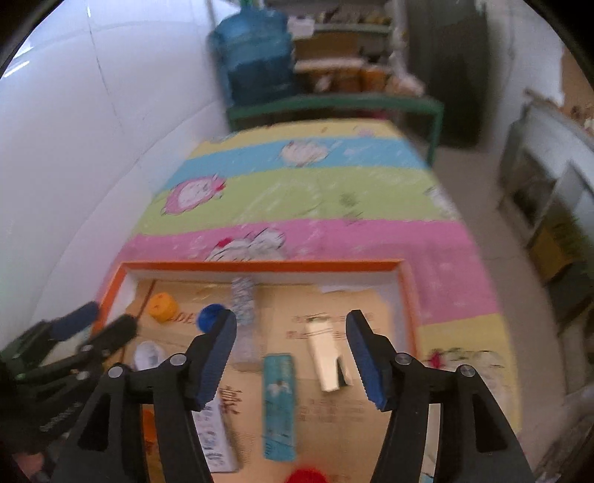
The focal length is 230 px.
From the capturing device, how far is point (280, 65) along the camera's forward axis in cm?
61.2

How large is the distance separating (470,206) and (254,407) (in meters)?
1.367

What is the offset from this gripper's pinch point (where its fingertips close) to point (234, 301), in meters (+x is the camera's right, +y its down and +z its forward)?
(-0.049, 0.003, 0.051)

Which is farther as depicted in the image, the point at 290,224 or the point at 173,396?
the point at 290,224

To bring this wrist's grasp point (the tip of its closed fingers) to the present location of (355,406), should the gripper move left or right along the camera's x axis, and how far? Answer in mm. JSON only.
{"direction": "right", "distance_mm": 43}

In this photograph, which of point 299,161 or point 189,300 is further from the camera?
point 299,161

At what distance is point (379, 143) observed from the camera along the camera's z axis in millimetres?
386

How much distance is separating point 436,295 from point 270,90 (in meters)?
0.809

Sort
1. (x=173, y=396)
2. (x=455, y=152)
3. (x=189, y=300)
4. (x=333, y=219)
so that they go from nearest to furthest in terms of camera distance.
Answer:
(x=173, y=396) → (x=189, y=300) → (x=333, y=219) → (x=455, y=152)

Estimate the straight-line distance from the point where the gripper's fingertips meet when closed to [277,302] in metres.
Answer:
0.070

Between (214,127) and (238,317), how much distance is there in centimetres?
68.1

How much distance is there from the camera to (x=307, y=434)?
0.124 meters

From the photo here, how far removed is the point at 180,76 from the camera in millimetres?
405

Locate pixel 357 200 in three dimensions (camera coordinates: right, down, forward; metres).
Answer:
(0.081, -0.069, 0.278)

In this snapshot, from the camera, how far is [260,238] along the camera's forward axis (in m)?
0.252

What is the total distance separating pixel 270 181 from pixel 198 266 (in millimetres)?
183

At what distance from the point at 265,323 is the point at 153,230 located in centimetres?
24.0

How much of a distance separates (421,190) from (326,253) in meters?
0.181

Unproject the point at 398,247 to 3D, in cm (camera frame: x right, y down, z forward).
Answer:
(11.0, -0.7, 22.3)

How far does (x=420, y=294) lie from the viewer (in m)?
0.186

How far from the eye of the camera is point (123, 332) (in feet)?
0.387

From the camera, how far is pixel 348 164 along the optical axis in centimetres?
33.9

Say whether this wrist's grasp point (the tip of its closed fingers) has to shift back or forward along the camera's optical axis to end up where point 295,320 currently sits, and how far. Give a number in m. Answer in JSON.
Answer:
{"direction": "forward", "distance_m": 0.055}

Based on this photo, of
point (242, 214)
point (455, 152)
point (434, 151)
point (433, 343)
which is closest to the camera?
point (433, 343)

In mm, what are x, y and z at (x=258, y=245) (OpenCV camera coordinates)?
(-37, -9, 245)

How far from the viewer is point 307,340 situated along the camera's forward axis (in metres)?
0.172

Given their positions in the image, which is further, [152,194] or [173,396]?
[152,194]
